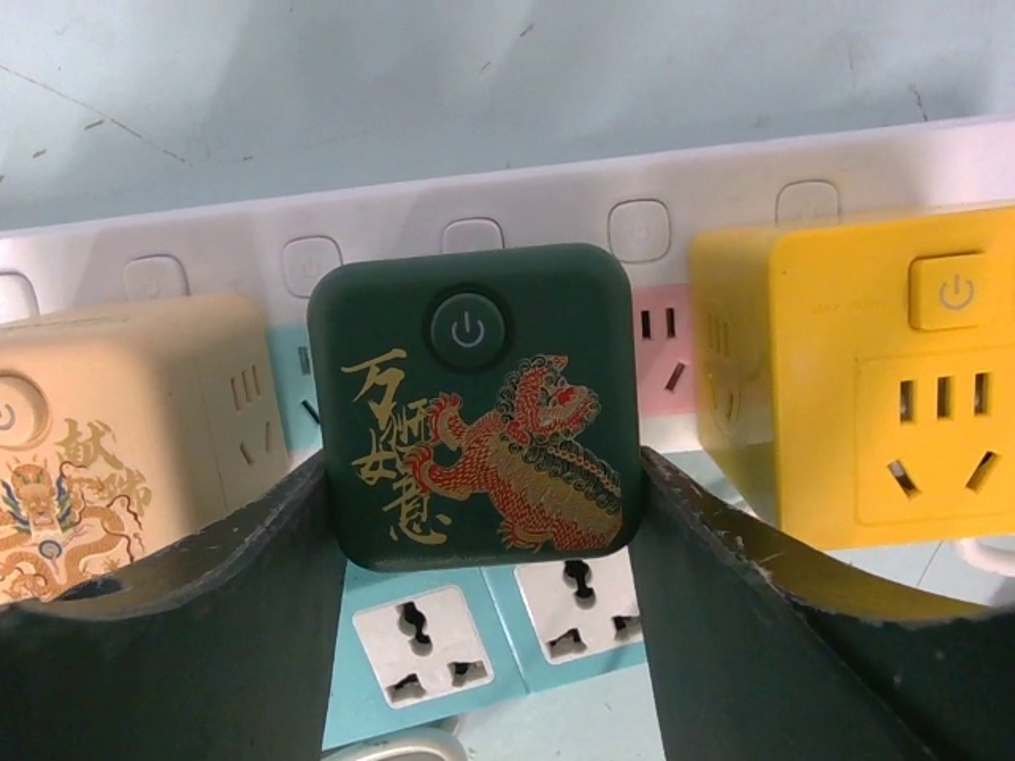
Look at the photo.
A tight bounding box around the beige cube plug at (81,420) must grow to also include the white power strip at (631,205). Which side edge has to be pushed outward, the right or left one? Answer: Right.
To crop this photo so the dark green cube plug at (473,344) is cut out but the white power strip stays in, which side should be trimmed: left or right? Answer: Left.
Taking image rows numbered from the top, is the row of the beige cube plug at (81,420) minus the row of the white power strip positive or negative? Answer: Positive.
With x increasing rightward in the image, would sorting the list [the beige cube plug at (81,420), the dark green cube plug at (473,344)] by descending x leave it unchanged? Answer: No.
